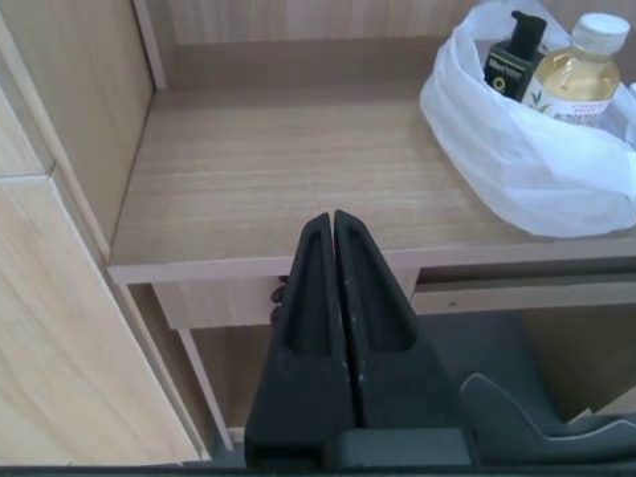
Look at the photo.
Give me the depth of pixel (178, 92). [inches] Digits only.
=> 24.3
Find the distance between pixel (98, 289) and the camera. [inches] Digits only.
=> 17.1
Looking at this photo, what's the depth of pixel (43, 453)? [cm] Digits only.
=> 74.5
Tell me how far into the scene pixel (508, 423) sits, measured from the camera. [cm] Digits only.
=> 109.1
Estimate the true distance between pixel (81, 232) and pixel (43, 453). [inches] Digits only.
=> 24.1
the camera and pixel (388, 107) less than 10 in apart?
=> No
